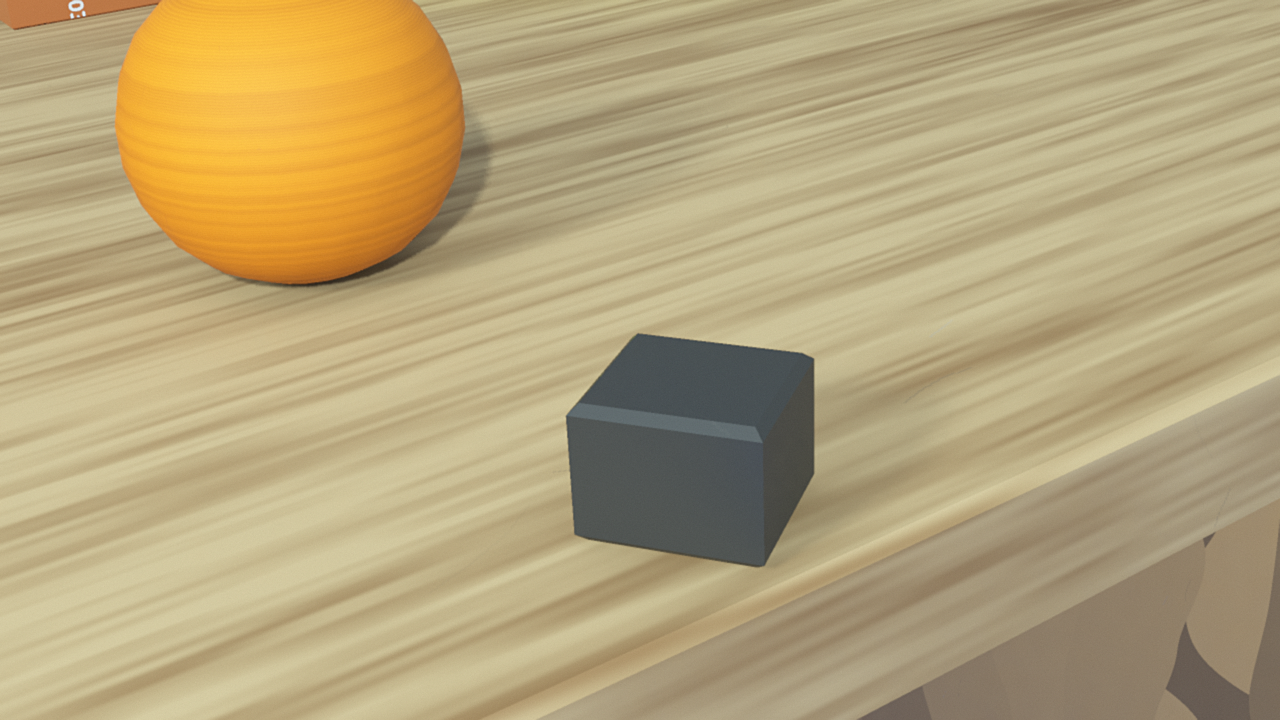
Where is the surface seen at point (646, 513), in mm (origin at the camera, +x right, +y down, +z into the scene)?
(1, 21, 229)

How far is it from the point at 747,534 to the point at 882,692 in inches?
1.48

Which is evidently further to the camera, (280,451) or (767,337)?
(767,337)

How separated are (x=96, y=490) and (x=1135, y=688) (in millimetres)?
734

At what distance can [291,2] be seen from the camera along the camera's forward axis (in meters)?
0.294

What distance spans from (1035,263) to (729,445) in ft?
0.398

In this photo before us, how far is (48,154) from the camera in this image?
405mm

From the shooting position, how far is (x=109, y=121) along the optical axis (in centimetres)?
42.7

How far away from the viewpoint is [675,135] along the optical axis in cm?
39.6

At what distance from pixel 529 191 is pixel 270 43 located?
0.089 metres

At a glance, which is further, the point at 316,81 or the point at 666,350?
the point at 316,81

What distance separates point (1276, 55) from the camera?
1.420ft

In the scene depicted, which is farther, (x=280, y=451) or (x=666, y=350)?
(x=280, y=451)

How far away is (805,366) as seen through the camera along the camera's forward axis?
0.236 m

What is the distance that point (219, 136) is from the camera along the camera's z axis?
28.9 centimetres

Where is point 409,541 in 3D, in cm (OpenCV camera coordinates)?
(-3.3, 2.6, 23.8)

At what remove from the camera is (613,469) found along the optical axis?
0.747ft
